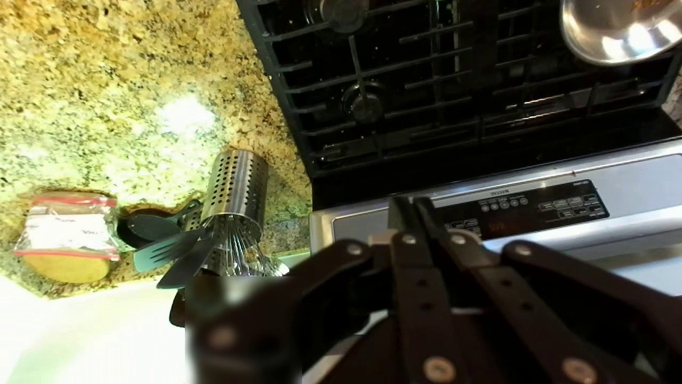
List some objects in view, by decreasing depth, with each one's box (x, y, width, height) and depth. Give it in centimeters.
1. black ladle: [117, 199, 84, 50], 96.5 cm
2. metal utensil holder: [183, 210, 39, 65], 92.0 cm
3. clear plastic bag: [14, 191, 106, 70], 87.2 cm
4. metal whisk: [211, 214, 77, 62], 78.7 cm
5. metal utensil holder: [201, 150, 68, 91], 76.6 cm
6. black spatula: [157, 237, 59, 52], 70.0 cm
7. stainless steel stove: [310, 139, 372, 121], 68.6 cm
8. black spatula: [133, 223, 75, 49], 66.9 cm
9. metal bowl: [561, 0, 121, 66], 64.8 cm

